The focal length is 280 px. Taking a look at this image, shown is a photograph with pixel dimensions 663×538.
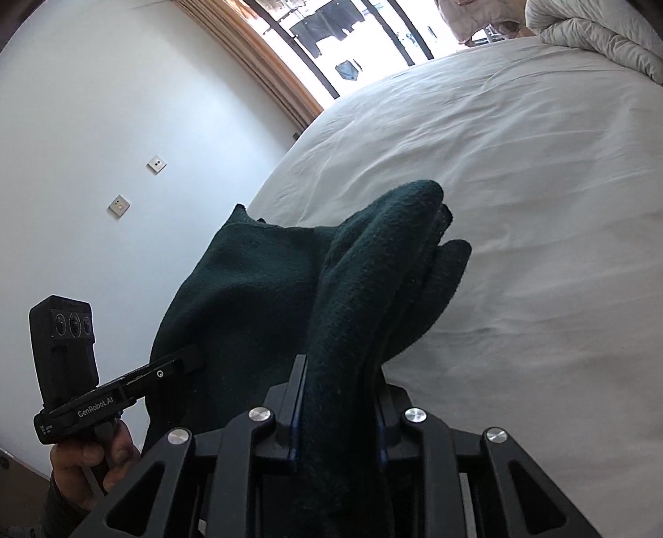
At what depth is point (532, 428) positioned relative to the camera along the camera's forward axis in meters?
0.109

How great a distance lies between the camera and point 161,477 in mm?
46

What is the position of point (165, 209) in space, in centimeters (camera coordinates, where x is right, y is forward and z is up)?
(-87.3, 123.7, 32.7)

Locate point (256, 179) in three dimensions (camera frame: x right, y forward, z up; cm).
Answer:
(-52.2, 181.0, 63.4)

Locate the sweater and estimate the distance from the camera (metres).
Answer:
[379, 268], 0.095 metres

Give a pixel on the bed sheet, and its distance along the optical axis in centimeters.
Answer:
(535, 205), 21.2 centimeters

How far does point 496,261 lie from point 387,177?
0.246 meters

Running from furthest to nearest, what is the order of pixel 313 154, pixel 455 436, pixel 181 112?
pixel 181 112 → pixel 313 154 → pixel 455 436

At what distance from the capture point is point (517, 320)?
0.531 ft

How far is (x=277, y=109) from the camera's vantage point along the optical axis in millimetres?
2057

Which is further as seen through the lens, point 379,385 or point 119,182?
point 119,182

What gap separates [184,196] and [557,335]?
1.608 metres

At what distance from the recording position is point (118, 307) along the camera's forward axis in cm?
97.4

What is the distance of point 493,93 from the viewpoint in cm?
42.9

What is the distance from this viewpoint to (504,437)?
2.22 inches

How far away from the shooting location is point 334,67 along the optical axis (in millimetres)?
2241

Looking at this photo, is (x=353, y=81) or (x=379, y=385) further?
(x=353, y=81)

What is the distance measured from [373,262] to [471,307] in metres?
0.138

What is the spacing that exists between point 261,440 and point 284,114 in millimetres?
2526
